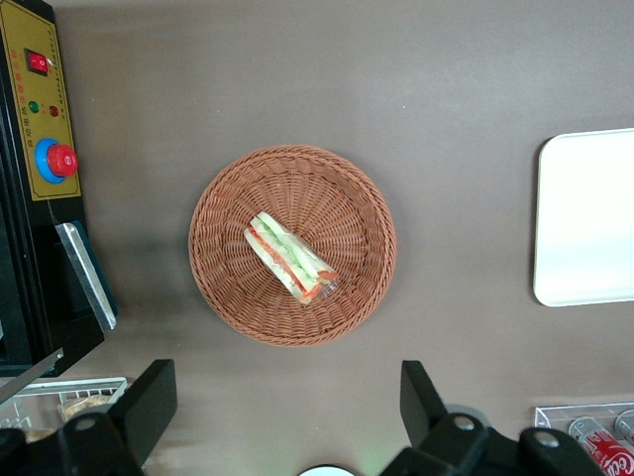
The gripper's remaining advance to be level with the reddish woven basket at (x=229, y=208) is 42.1 cm.
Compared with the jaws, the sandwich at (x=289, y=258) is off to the left.
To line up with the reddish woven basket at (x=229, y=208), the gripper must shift left.
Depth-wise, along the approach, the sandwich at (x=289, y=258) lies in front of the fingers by 34.1 cm.
